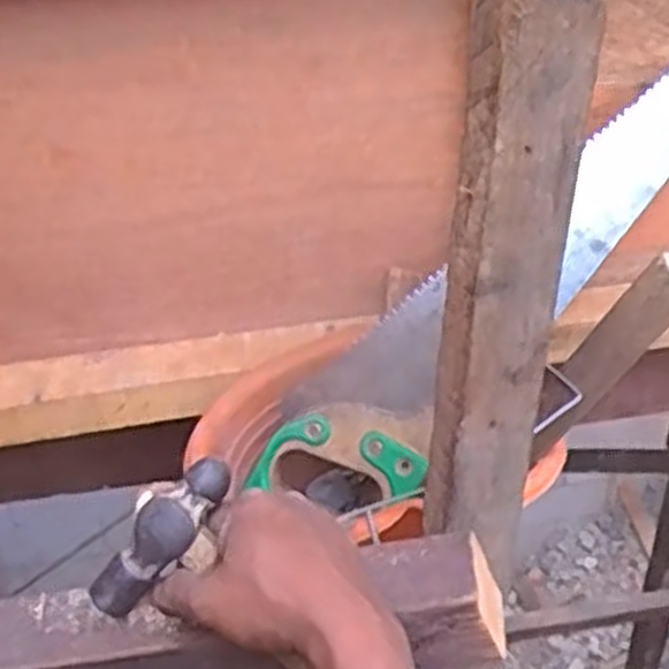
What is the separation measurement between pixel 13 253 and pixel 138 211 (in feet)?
0.362

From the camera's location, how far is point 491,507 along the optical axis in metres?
0.549

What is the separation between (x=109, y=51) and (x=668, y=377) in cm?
61.8

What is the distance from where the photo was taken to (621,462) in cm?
189.7

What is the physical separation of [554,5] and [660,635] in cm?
177.0

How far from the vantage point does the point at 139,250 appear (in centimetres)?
77.5

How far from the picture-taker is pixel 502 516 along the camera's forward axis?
555 mm

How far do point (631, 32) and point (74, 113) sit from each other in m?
0.448

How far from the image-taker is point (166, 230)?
767 mm

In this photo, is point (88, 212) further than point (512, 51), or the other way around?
point (88, 212)

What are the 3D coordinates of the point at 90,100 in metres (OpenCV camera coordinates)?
(-0.186, -0.179, 0.684)

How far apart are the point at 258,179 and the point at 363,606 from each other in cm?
39.7

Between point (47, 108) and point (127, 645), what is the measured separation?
39.2 centimetres

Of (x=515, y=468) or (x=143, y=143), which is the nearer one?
(x=515, y=468)

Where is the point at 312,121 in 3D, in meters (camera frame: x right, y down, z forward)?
(-0.018, -0.172, 0.716)

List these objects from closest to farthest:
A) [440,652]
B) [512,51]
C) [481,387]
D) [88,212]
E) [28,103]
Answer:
[512,51], [481,387], [440,652], [28,103], [88,212]

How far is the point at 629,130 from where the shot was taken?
693mm

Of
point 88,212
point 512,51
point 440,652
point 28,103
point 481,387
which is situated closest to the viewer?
point 512,51

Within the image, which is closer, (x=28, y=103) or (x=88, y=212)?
(x=28, y=103)

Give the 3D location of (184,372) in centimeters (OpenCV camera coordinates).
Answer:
(-12.7, 3.0, 79.2)

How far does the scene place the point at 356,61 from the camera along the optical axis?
0.687 m

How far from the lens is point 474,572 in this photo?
1.776 feet

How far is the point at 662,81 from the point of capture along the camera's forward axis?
27.07 inches
